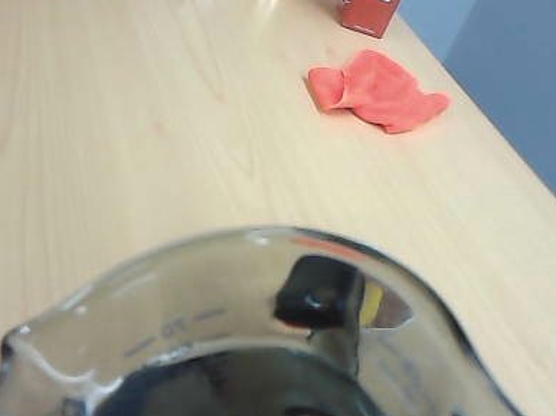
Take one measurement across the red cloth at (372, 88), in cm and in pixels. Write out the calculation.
True size ≈ 16.4 cm
Endpoints: (313, 68), (441, 112)
Size in pixels = √((441 − 313)² + (112 − 68)²) = 135 px
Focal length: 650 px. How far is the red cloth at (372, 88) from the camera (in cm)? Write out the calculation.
Depth = focal length × true size / size in pixels = 650 × 16.4 / 135 = 79.0 cm
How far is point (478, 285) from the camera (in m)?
0.58
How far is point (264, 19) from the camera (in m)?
0.84
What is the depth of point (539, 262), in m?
0.64
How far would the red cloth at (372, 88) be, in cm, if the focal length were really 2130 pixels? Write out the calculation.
Depth = focal length × true size / size in pixels = 2130 × 16.4 / 135 = 258.8 cm
